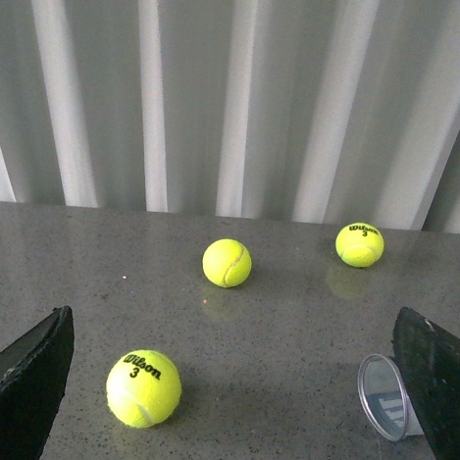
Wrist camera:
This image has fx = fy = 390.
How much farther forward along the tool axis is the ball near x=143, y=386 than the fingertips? Something like 15.1 centimetres.
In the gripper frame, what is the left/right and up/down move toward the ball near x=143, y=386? Move 5.3 centimetres left and 20.7 centimetres down.
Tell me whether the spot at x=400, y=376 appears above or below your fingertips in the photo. In the photo, the spot at x=400, y=376 is below the fingertips.
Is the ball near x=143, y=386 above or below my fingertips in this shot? The ball near x=143, y=386 appears below the fingertips in the shot.
